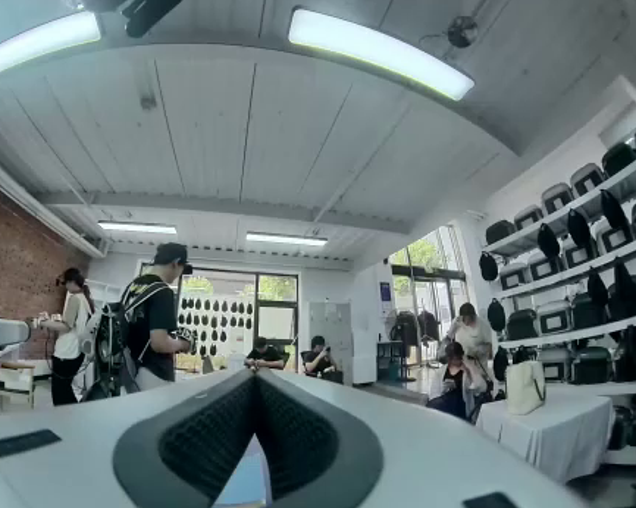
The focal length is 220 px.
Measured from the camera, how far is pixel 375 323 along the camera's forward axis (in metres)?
5.508

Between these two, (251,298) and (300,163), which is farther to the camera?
(251,298)

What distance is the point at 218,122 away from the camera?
1698mm

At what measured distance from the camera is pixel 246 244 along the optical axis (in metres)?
4.351

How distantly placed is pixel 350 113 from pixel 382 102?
29.5 centimetres

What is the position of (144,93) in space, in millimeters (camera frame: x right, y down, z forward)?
(-1319, -1371, 1212)

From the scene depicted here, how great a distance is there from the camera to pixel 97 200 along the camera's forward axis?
209.8cm

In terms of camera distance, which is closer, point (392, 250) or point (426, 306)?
point (392, 250)

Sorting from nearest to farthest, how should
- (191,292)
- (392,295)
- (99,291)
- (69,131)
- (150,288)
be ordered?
(150,288), (69,131), (99,291), (191,292), (392,295)

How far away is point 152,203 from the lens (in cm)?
240.3

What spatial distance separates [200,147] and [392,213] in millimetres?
2915

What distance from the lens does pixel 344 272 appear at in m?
5.656

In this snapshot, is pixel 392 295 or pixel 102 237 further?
pixel 392 295

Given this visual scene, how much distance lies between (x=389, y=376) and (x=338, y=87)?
559.9cm

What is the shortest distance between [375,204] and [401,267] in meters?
3.501

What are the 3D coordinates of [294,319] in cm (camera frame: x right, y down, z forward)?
(-51.4, 153.8, 509.4)

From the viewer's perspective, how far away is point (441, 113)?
5.592 ft

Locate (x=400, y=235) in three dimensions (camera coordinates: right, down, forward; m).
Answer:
(1.414, -0.311, 3.869)

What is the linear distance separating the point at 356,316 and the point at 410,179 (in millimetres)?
3533

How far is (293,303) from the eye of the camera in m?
5.187

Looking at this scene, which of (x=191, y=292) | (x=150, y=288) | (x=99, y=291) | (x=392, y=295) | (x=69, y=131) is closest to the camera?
(x=150, y=288)

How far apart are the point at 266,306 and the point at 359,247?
2.434m

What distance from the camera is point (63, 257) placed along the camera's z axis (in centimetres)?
237.6
